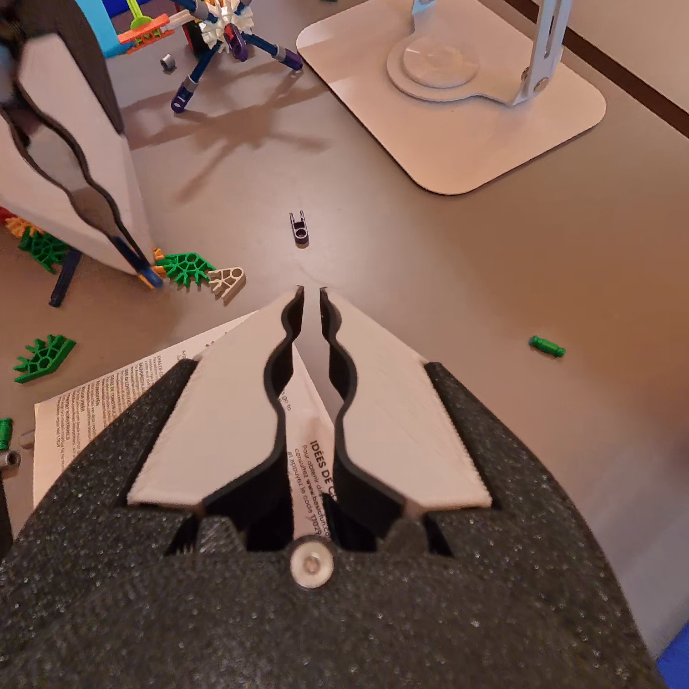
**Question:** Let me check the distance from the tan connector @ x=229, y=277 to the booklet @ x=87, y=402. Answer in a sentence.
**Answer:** The vector from the tan connector @ x=229, y=277 to the booklet @ x=87, y=402 has a length of 4.2 inches.

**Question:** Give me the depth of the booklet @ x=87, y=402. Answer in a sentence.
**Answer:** From where the picture was taken, the booklet @ x=87, y=402 is about 7.6 inches away.

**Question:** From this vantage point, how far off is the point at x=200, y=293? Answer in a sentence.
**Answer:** From the lens, the point at x=200, y=293 is about 9.1 inches away.

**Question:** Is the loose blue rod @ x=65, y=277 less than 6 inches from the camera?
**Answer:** no

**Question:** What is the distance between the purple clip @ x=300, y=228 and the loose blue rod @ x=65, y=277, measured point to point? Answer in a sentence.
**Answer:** The segment joining the purple clip @ x=300, y=228 and the loose blue rod @ x=65, y=277 has a length of 6.3 inches.

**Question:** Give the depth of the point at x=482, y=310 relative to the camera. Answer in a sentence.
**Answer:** Looking through the camera, the point at x=482, y=310 is about 9.1 inches away.

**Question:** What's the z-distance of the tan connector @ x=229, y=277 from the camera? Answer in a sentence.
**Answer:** Measured from the camera, the tan connector @ x=229, y=277 is 9.0 inches away.

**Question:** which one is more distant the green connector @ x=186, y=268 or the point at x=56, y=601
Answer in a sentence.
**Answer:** Between the green connector @ x=186, y=268 and the point at x=56, y=601, the more distant from the lens is the green connector @ x=186, y=268.

